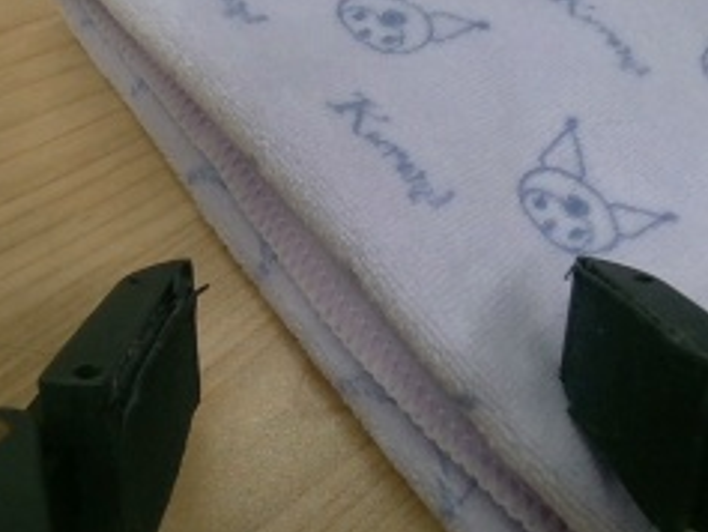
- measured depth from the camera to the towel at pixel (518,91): 0.127m
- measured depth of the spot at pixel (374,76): 0.121m
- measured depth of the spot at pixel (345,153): 0.108m
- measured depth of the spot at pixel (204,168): 0.132m
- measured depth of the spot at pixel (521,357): 0.089m
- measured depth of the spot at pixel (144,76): 0.138m
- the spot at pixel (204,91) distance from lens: 0.114m
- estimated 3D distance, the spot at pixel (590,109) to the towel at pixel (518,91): 0.015m
